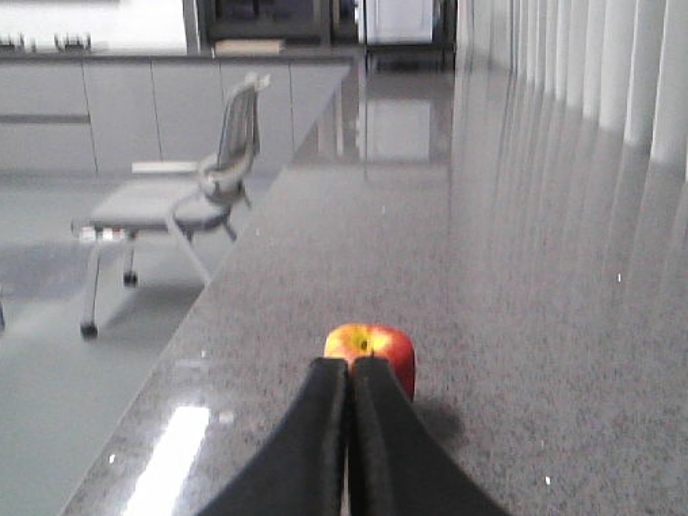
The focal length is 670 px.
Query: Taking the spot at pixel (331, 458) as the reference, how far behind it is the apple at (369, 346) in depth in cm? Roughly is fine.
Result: 36cm.
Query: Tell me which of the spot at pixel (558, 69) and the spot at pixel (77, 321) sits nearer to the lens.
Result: The spot at pixel (558, 69).
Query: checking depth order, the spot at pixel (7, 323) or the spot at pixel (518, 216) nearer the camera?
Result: The spot at pixel (518, 216).
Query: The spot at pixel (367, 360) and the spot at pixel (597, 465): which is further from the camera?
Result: The spot at pixel (597, 465).
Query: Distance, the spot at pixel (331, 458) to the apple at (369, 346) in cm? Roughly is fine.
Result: 36cm.
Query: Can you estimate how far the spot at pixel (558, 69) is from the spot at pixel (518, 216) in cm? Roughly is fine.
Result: 108cm.
